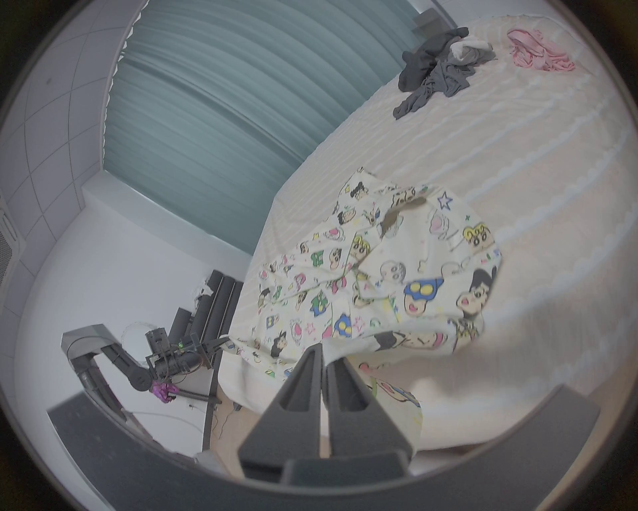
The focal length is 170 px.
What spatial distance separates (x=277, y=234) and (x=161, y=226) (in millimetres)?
2076

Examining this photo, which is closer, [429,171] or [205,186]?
[429,171]

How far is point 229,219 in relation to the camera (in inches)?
80.03

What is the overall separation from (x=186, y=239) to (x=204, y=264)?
41.2 centimetres

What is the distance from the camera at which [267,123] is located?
3.996 feet

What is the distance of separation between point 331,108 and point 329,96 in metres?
0.103

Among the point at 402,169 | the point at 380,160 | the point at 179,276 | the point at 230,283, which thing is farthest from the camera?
the point at 230,283

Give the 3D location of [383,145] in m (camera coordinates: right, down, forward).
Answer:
(0.185, -0.314, 0.425)

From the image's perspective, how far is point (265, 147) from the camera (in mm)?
1383

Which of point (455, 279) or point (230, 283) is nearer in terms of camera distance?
point (455, 279)

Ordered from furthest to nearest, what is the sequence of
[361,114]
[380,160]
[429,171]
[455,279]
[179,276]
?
[179,276] → [361,114] → [380,160] → [429,171] → [455,279]

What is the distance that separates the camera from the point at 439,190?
0.201m

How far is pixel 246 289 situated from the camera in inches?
31.63

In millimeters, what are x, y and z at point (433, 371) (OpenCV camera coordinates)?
(115, 116, 133)

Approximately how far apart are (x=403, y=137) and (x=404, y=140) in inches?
0.78

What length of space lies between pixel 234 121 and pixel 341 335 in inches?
69.84

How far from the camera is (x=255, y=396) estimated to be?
1.108 feet

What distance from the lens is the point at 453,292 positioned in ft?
0.455

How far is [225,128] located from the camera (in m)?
1.214

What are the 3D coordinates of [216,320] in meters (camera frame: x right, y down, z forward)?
(-1.246, 0.789, 1.812)

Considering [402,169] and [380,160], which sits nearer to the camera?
[402,169]

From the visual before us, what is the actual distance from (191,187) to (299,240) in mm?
1919

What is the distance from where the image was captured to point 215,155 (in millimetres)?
1400
